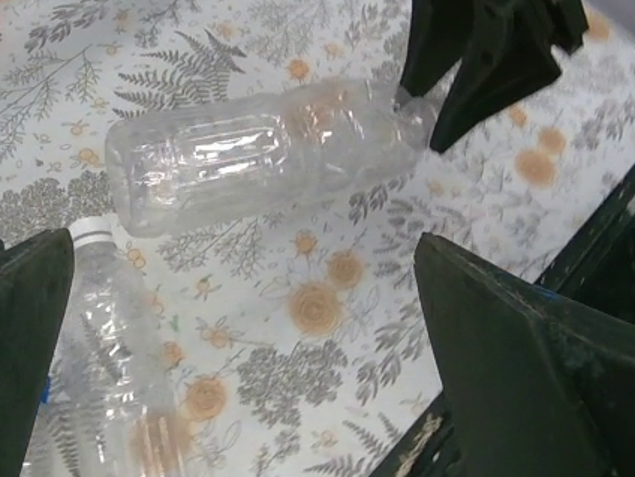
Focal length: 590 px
How far is the white bottle cap at pixel column 87, row 230 beyond where the jaws currently end, along the gripper axis, in millimeters? Reply in plain English.
The fingertips would come level with the white bottle cap at pixel column 87, row 230 after a forward move of 148 mm.
Measure the sideways offset of the white bottle cap at pixel column 87, row 230 from the jaws. (Unit: millimeters) Reply in plain English.
The sideways correction needed to align the end effector with the white bottle cap at pixel column 87, row 230 is 112 mm to the left.
